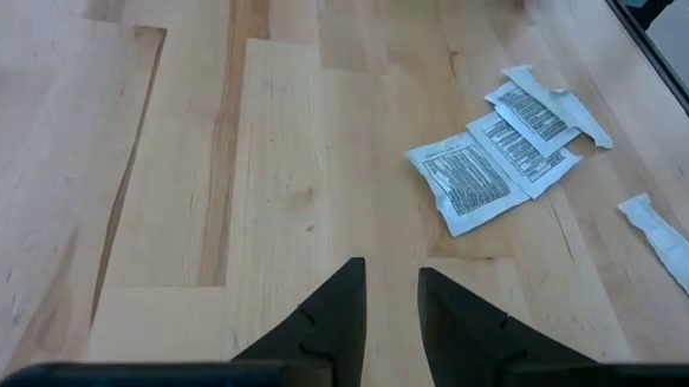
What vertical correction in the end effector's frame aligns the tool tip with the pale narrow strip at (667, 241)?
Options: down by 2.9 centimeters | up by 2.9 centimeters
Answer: down by 2.9 centimeters
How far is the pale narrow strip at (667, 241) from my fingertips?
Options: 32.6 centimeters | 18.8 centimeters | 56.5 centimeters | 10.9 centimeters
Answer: 18.8 centimeters
